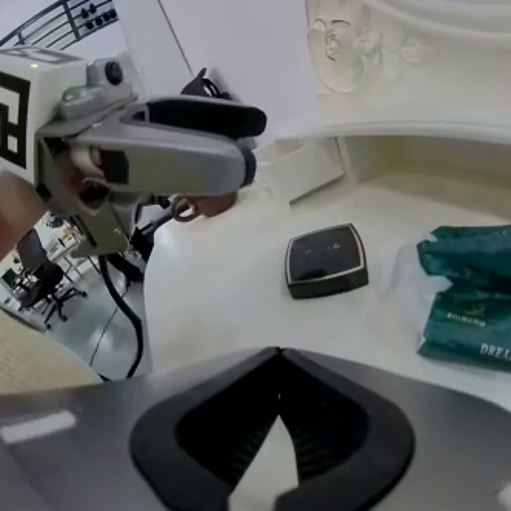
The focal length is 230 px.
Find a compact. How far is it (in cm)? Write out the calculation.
Position in the image: (327, 260)
Edge pixels: (284, 270), (363, 254)
Size in pixels = sqrt((363 - 284)**2 + (270 - 254)**2) = 81 px
Actual size ~ 6.4 cm
Depth = focal length * actual size / size in pixels = 230 * 6.4 / 81 = 18.2 cm
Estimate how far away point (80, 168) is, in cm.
10.3
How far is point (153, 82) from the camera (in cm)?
119.0
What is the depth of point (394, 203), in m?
0.241
